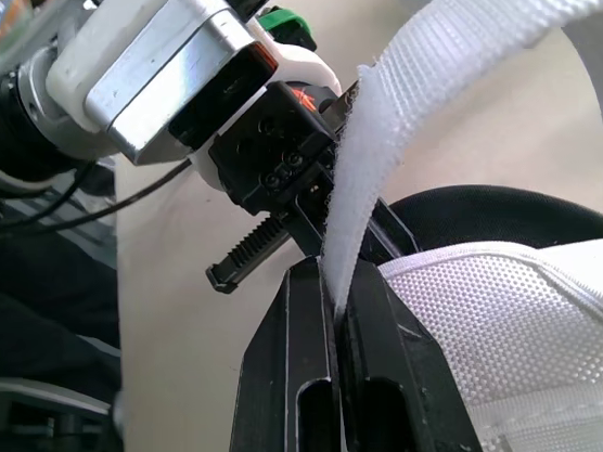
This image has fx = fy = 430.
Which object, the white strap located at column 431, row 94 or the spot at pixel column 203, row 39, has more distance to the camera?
The spot at pixel column 203, row 39 is the more distant one.
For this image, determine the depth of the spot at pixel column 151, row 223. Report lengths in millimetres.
Roughly 281 millimetres from the viewpoint.
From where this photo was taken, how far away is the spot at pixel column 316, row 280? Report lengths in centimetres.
It's 8.3 centimetres away.
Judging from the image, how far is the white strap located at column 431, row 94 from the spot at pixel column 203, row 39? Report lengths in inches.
Close to 2.1 inches.
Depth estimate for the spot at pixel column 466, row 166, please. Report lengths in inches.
Roughly 7.4 inches.
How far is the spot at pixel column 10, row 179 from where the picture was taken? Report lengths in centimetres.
Close to 22.1 centimetres.
